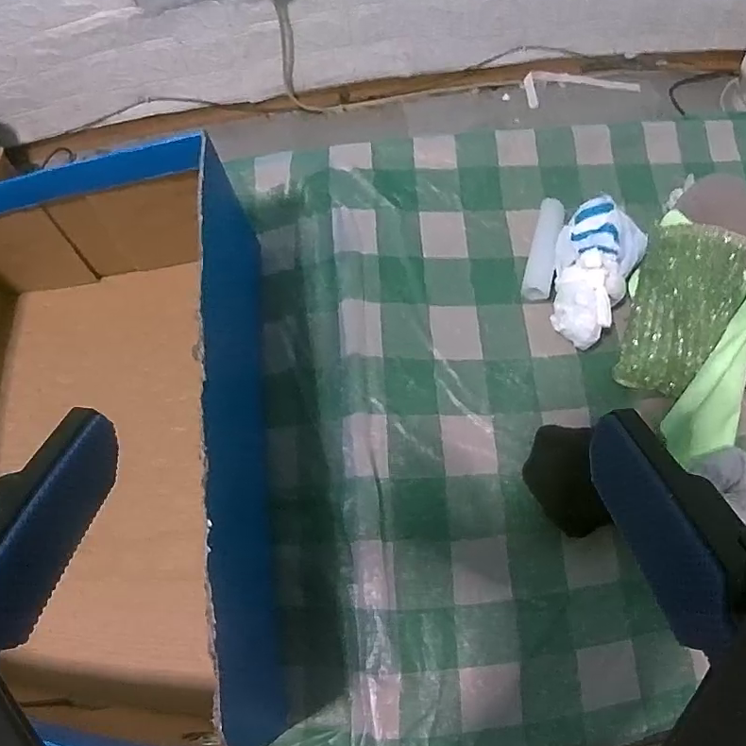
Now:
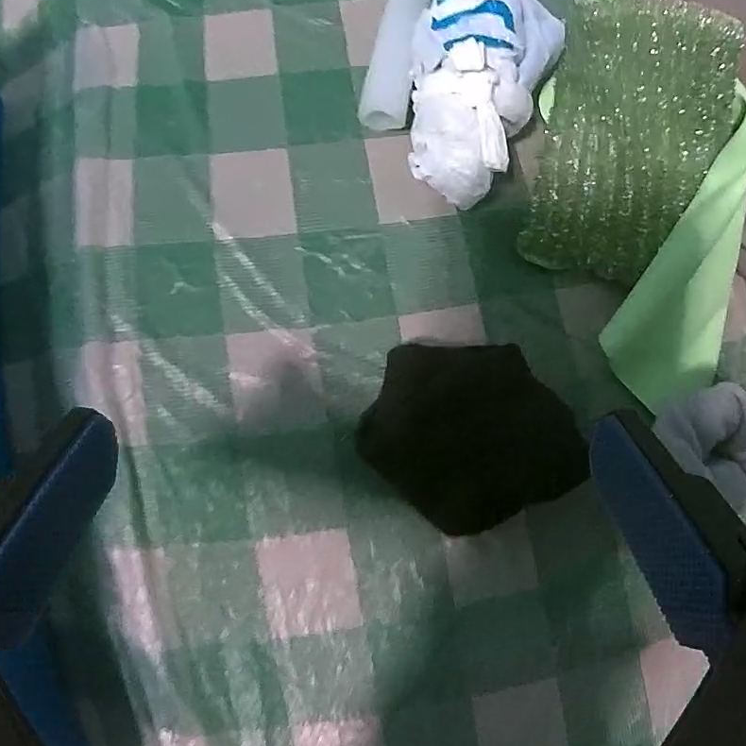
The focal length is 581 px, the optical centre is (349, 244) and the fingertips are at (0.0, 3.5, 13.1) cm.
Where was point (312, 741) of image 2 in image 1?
[471, 681]
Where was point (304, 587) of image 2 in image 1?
[478, 572]
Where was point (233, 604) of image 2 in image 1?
[433, 581]
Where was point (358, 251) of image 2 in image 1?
[518, 372]
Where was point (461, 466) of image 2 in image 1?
[576, 499]
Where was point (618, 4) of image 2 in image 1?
[679, 228]
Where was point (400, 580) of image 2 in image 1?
[536, 571]
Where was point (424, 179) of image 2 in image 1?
[560, 331]
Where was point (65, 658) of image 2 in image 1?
[285, 631]
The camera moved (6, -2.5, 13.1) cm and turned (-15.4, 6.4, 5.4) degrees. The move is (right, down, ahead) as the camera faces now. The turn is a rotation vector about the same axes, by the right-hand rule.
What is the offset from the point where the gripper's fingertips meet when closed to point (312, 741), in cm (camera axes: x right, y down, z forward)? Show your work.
In image 1: (471, 681)
Lens distortion: too large to triangulate
Depth ≈ 13.9 cm
Right of the camera ≈ -1.3 cm
Down from the camera ≈ 16.4 cm
Offset = (right, down, depth) - fingertips = (-1.3, 16.4, 13.9) - (0.0, 3.5, 13.1) = (-1.3, 12.9, 0.8) cm
Would the fingertips close on that exact spot? no
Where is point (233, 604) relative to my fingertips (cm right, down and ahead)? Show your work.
In image 1: (433, 581)
Lens distortion: noticeable, but triangulation still works here
Corrected for the turn = (433, 581) rotated by (15.4, -6.4, -5.4) degrees = (383, 389)
Shift in y = 389 - 604 = -215 px
Pixels from centre = 389 - 244 = 145 px
Depth = (focal length * move down - pixels from centre * move ahead) / shift = (581 * (-2.5) - 145 * 13.1) / (-215) = (-1452.5 - 1899.5) / (-215) = -3352 / (-215) = 15.6 cm
Right of the camera ≈ -3.7 cm
Down from the camera ≈ 11.4 cm
Offset = (right, down, depth) - fingertips = (-3.7, 11.4, 15.6) - (0.0, 3.5, 13.1) = (-3.7, 7.9, 2.5) cm
Would the fingertips close on that exact spot? no
